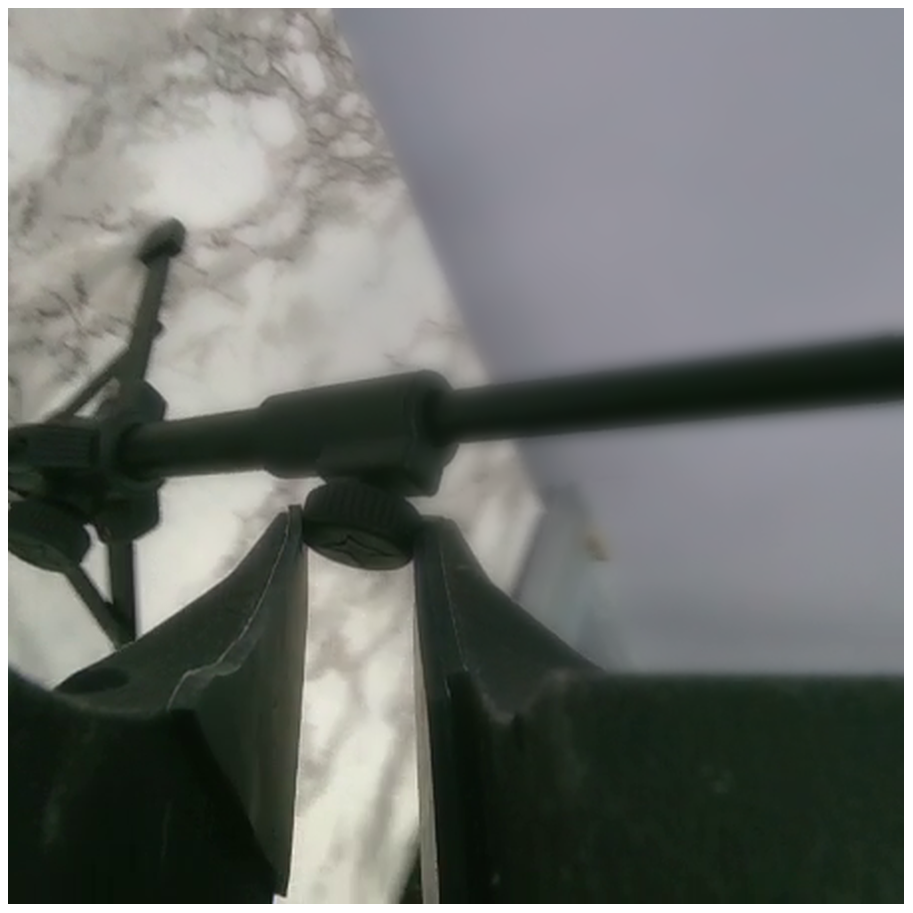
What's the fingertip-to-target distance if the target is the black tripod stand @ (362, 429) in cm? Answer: It measures 2.2 cm.
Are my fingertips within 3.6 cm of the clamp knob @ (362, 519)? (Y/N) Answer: Y
